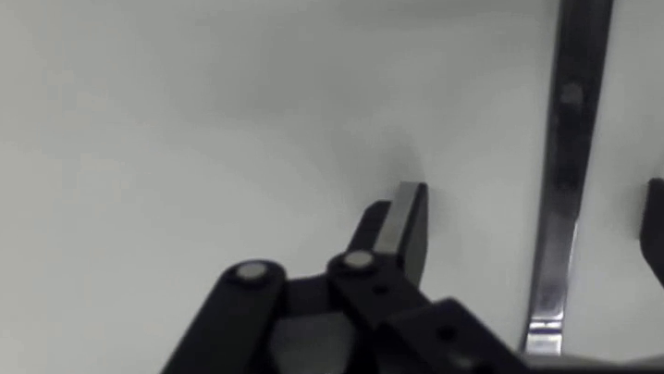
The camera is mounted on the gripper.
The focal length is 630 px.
Q: Estimate how far from the lens the point at x=419, y=355 is.
A: 8.8cm
Q: Order the point at x=48, y=19 and the point at x=8, y=324 by distance to the camera: which is closest?
A: the point at x=48, y=19
Q: Am I right that the point at x=258, y=294 is closer to the camera than the point at x=249, y=101, or not? Write 1 for yes and 0 for no.
A: 1
Q: how about the point at x=198, y=191, is it farther than 8cm from the camera
Write 1 for yes and 0 for no.
A: 1
Q: From where this photo was taken, how far away is the point at x=472, y=354?
A: 8.8cm
